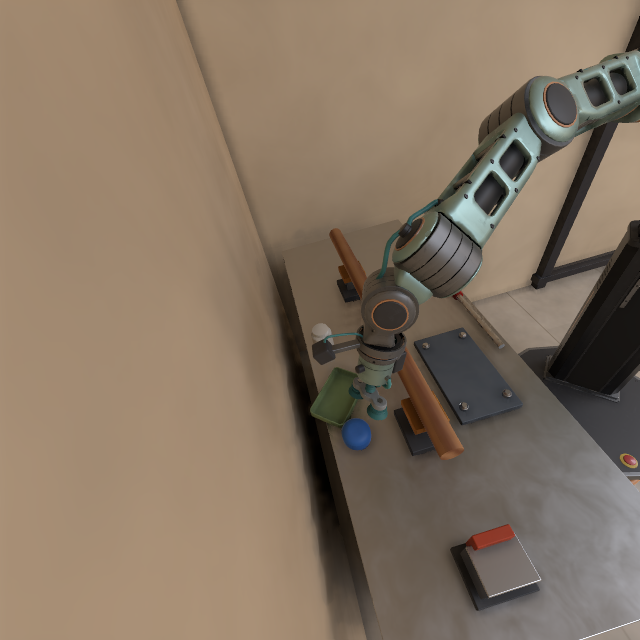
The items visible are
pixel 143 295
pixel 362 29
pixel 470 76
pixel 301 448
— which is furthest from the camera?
pixel 470 76

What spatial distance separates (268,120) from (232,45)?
21.5 centimetres

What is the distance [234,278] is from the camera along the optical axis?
557 millimetres

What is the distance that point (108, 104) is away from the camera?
0.25 metres

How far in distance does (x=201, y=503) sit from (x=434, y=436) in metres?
0.45

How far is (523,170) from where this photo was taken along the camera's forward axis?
0.38 meters

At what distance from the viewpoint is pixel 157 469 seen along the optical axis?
0.580ft

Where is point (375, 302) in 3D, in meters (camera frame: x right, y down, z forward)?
(0.065, -0.021, 0.369)

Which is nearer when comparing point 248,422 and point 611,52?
point 248,422

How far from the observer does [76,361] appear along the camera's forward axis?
0.460 ft

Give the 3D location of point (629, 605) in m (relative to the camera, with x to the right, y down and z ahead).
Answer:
(0.453, 0.418, 0.458)

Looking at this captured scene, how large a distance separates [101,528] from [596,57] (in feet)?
6.20

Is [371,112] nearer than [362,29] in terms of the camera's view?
No

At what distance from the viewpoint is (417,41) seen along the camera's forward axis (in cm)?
103.1

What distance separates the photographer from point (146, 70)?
1.249 ft

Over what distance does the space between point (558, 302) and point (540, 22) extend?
4.598 feet

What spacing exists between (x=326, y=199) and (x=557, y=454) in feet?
3.75

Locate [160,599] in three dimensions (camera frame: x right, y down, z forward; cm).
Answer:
(-7.6, 13.4, 15.0)

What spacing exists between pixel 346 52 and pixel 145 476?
128.0cm

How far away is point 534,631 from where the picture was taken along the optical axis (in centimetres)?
45.6

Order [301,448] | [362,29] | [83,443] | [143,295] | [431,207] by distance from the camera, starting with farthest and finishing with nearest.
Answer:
[362,29] > [301,448] > [431,207] > [143,295] > [83,443]

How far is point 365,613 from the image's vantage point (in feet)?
3.59

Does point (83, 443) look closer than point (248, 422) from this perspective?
Yes
